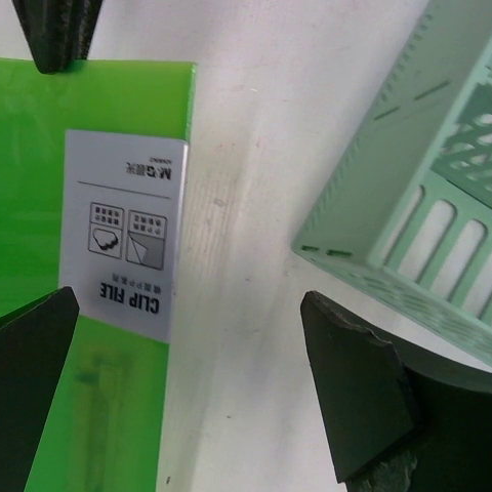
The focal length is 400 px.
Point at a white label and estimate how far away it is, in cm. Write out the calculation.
Pixel: (123, 192)
Edge pixels: (110, 323), (127, 135)
Apparent span = √((127 − 110)² + (323 − 135)²) = 189 px
True span ≈ 6.9 cm
Distance = focal length × true span ÷ apparent span = 400 × 6.9 ÷ 189 = 14.6 cm
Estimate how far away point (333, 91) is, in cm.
23.0
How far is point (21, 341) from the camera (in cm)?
10.3
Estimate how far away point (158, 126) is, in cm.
13.0
